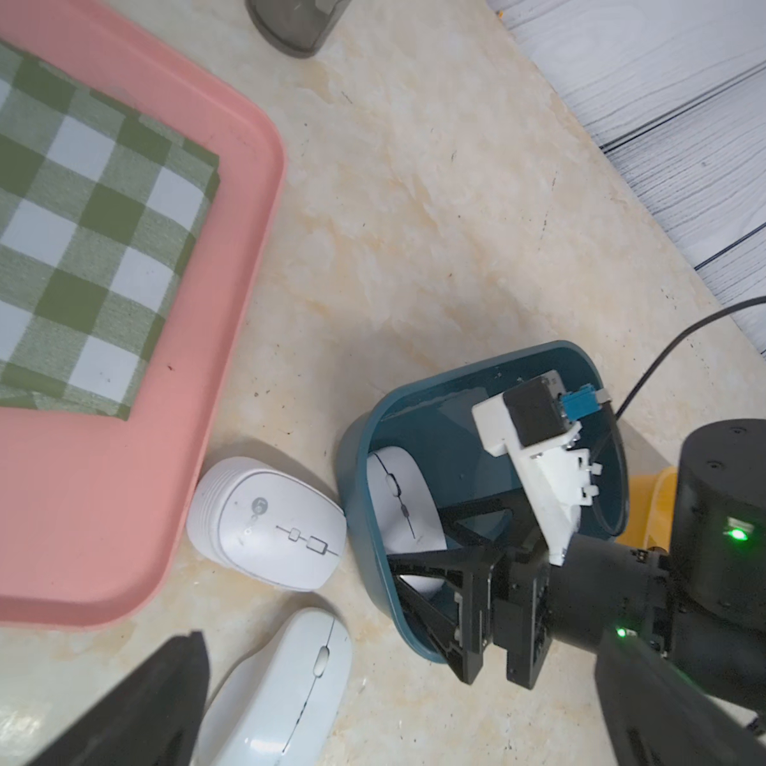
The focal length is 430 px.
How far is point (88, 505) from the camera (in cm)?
22.2
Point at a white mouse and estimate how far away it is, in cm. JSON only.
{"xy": [270, 716], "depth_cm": 23.5}
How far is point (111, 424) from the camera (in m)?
0.230
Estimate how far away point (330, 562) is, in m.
0.271
